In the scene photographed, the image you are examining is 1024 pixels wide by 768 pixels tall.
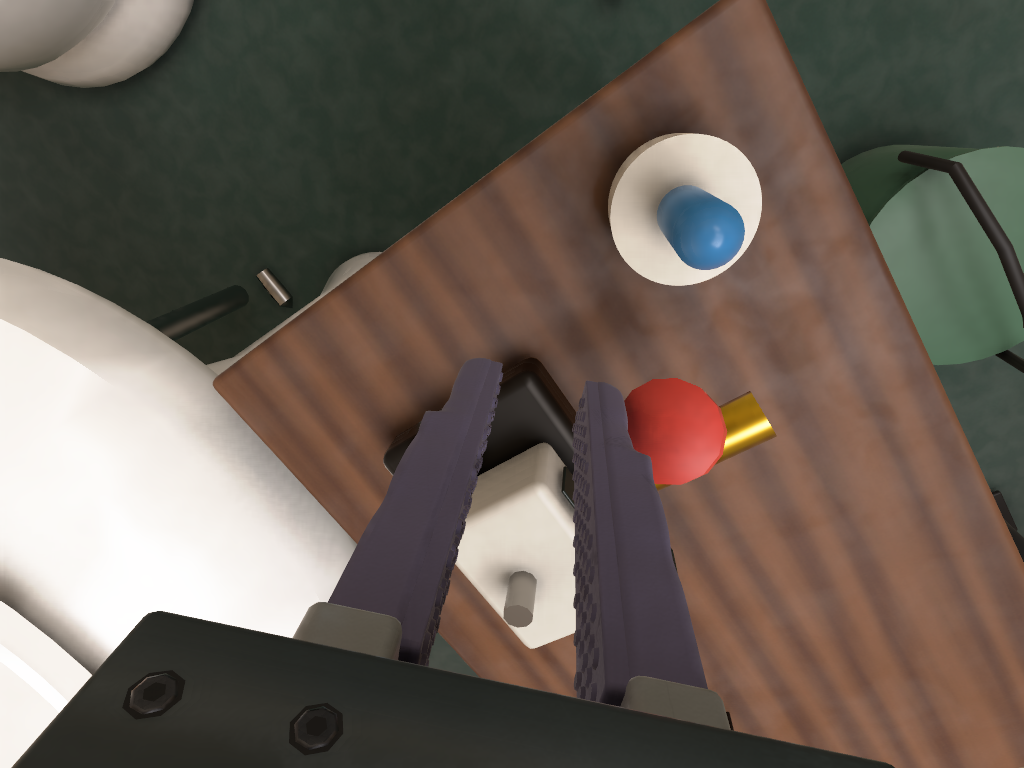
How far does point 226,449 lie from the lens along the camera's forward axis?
0.426 meters

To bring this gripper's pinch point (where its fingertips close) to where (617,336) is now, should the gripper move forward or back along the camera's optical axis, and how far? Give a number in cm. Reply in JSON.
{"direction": "forward", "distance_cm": 17.3}

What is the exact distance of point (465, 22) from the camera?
1.019 meters

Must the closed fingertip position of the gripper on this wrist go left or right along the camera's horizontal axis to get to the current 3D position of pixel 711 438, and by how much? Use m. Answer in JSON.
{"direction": "right", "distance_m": 0.045}

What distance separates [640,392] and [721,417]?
2.3 cm

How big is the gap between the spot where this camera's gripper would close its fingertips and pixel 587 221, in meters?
0.179

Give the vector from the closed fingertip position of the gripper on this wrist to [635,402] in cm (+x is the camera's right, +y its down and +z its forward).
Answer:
(2.7, 0.2, -0.9)

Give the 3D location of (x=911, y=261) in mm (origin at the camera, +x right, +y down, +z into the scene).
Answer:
(570, -175, 808)

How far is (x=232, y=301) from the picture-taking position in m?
1.129

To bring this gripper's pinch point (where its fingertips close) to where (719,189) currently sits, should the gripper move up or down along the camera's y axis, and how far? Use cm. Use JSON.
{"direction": "up", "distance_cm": 9.4}

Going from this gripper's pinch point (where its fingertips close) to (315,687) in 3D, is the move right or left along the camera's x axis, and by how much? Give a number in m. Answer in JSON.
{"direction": "left", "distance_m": 0.027}

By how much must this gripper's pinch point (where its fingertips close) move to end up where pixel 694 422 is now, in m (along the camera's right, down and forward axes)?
(0.040, 0.007, -0.018)

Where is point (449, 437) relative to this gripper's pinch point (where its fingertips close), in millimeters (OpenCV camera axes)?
(-21, 8, -48)

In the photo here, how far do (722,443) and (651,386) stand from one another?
0.024m

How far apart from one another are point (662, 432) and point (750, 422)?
0.346ft

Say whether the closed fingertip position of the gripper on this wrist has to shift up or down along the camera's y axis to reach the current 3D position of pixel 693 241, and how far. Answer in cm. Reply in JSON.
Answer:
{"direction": "up", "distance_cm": 5.6}

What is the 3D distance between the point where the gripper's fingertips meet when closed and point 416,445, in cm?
6.0

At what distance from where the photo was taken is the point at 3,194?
1268 mm

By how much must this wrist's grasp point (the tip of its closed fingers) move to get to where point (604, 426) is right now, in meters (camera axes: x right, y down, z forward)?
(0.015, 0.007, -0.030)

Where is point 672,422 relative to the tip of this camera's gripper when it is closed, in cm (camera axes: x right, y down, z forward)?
(3.4, 0.7, -1.9)
